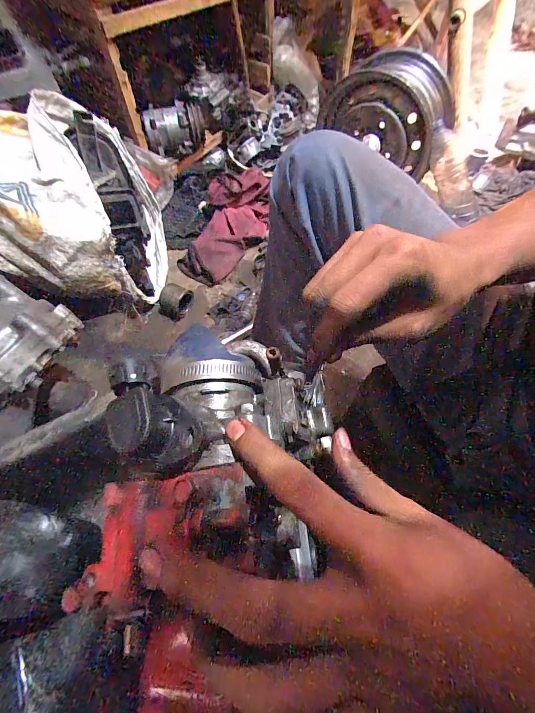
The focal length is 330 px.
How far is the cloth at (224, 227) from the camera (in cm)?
96.7
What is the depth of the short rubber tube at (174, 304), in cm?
85.5
